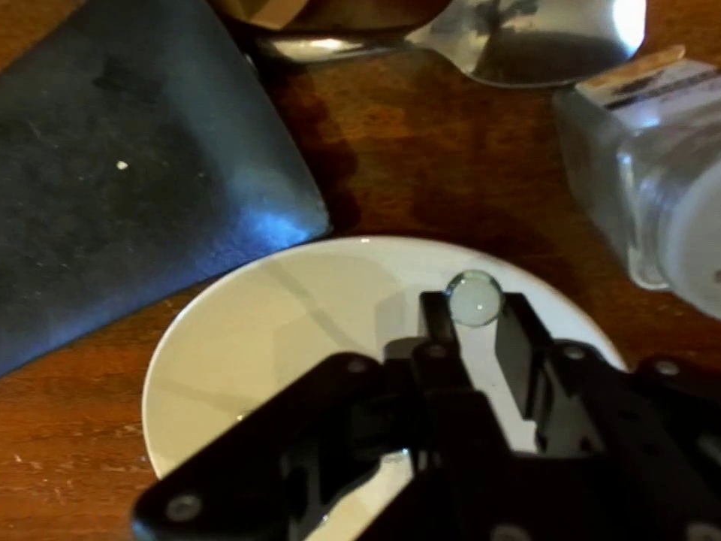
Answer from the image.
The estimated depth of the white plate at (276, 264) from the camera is 207 mm.
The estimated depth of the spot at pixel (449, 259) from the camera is 197 mm.
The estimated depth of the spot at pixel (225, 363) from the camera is 248 mm.
